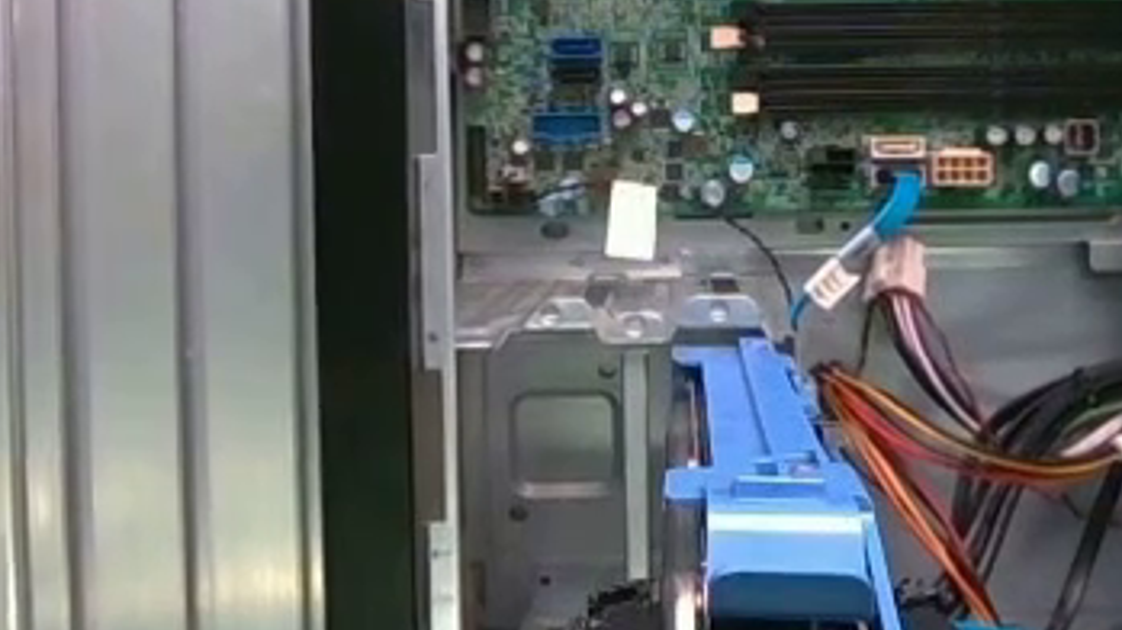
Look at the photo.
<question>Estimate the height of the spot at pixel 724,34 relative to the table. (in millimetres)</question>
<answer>20mm</answer>
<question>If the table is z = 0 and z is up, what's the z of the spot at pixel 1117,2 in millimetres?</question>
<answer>18mm</answer>
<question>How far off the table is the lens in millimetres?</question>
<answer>430mm</answer>
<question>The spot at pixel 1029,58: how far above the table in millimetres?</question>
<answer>16mm</answer>
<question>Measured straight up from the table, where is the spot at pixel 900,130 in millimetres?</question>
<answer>17mm</answer>
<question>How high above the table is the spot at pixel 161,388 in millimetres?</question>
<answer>0mm</answer>
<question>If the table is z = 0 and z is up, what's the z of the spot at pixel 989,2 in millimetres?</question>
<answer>18mm</answer>
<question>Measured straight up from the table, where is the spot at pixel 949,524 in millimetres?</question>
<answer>55mm</answer>
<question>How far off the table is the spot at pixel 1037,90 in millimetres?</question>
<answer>17mm</answer>
